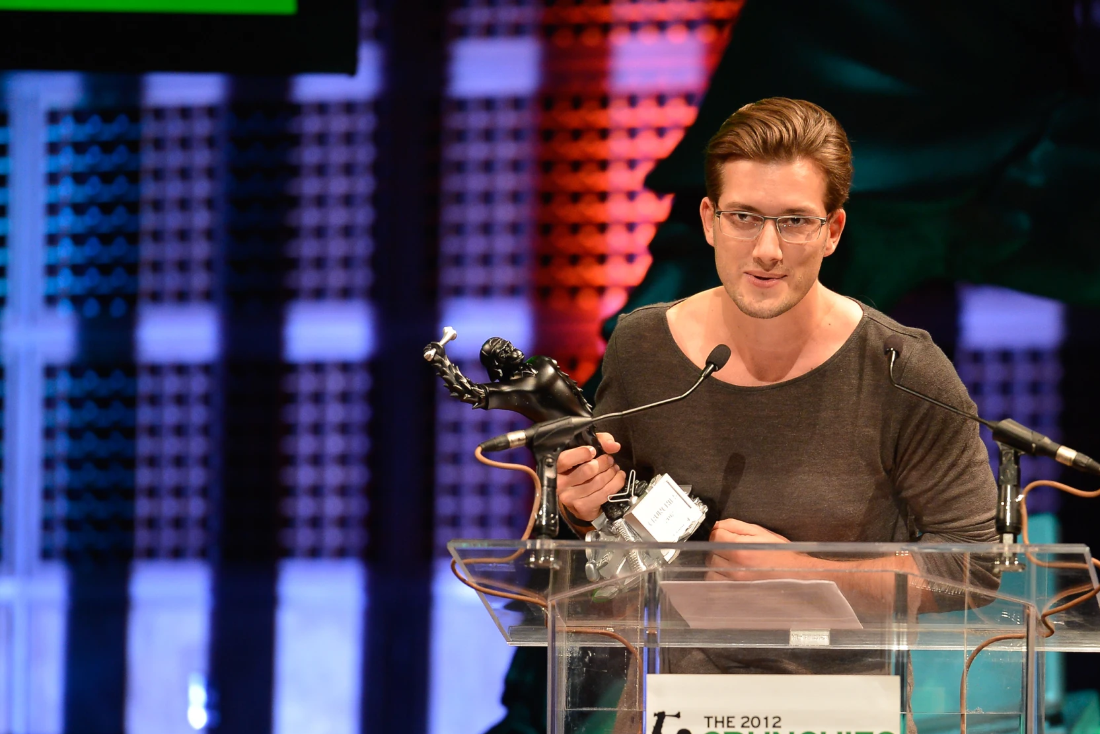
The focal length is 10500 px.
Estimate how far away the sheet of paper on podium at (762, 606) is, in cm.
1115.3
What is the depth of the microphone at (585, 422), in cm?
1123.8
